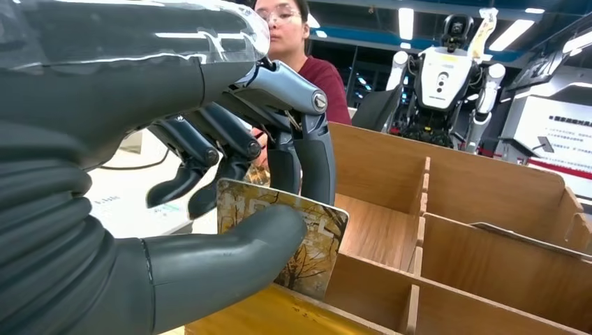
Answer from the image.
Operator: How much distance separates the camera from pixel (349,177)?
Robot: 285 millimeters, roughly.
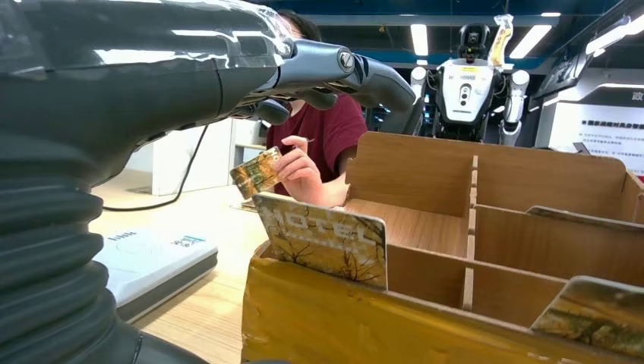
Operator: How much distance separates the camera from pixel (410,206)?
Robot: 282 millimeters, roughly.
